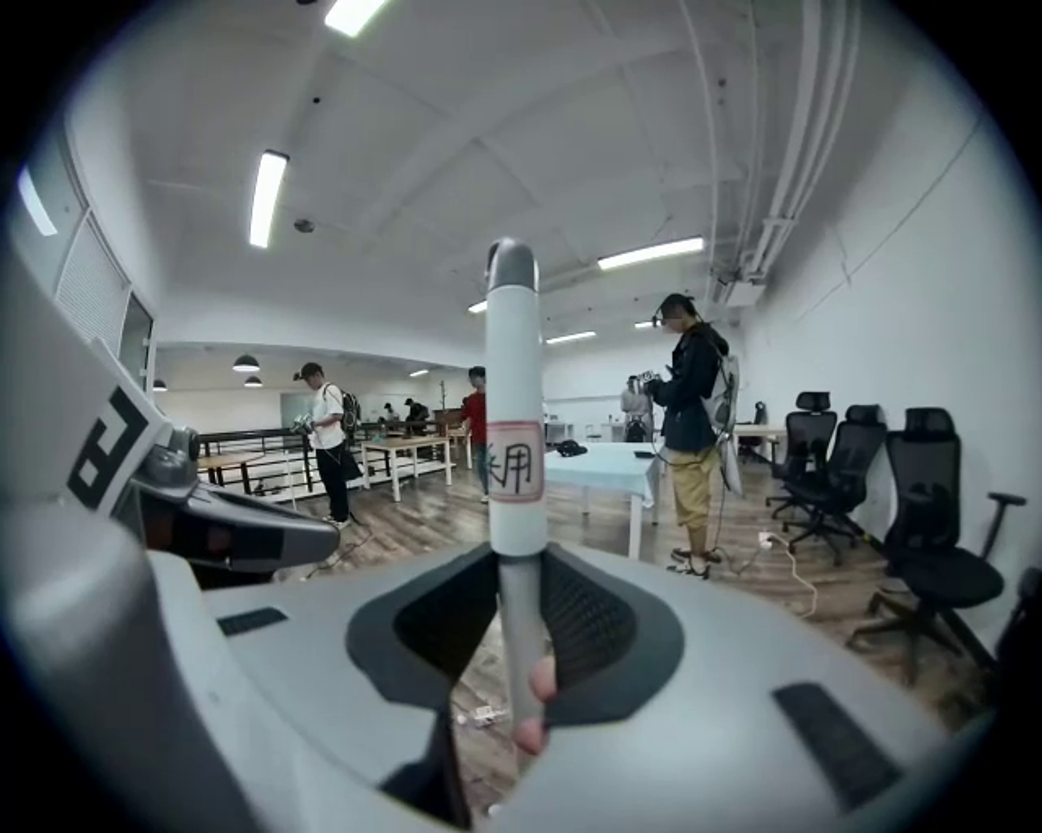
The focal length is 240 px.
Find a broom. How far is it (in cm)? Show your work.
Position in the image: (513, 391)
Edge pixels: (488, 484), (543, 483)
Apparent size = sqrt((543 - 488)^2 + (484 - 483)^2) = 55 px
True size: about 2.3 cm
Distance from the camera = focal length * true size / apparent size = 240 * 2.3 / 55 = 10.0 cm
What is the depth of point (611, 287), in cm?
407.8
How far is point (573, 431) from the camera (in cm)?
644.2
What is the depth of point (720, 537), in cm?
158.4
